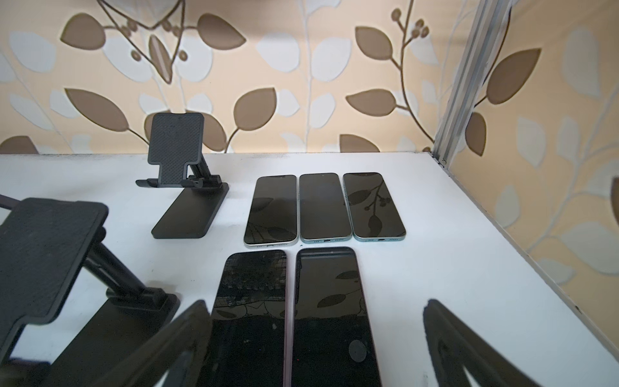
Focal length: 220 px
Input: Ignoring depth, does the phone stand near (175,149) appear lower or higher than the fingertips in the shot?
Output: Higher
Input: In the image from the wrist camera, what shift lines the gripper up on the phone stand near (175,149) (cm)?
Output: Left 18.4 cm, up 0.0 cm
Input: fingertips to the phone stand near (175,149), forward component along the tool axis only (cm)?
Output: 21.6 cm
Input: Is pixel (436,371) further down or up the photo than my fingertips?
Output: Down
